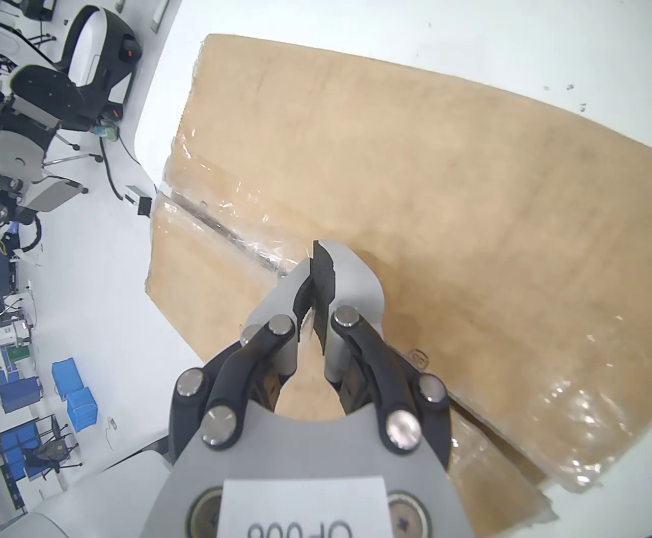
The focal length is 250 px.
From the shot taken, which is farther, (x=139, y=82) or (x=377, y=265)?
(x=139, y=82)

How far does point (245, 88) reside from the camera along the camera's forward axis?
0.493 ft

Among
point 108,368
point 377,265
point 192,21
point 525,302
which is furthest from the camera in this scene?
point 108,368

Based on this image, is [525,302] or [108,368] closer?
[525,302]

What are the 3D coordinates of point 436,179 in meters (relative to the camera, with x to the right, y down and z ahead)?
(0.050, -0.035, 0.101)

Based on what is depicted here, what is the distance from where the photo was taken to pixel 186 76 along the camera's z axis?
1.388ft

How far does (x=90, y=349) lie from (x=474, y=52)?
3.248 m

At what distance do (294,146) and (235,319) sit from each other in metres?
0.125

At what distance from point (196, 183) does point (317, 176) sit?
0.101 m

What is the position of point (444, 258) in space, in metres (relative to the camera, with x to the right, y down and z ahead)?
(0.054, -0.001, 0.102)

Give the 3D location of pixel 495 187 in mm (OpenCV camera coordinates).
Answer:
(69, -29, 91)

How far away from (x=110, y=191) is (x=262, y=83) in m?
2.292

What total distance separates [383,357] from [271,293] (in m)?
0.053

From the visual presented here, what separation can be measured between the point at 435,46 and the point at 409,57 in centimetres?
2.7

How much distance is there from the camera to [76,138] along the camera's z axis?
6.252 ft

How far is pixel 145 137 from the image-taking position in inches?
20.37

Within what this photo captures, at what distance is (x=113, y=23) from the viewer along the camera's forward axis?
1.231 meters

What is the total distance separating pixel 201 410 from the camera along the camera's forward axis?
6.5 cm

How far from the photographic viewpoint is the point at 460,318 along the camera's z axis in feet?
0.337

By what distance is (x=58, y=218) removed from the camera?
230.7 cm

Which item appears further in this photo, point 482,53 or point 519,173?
point 482,53

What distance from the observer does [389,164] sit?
11.1 cm

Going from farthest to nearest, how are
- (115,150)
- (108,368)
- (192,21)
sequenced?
(108,368) → (115,150) → (192,21)
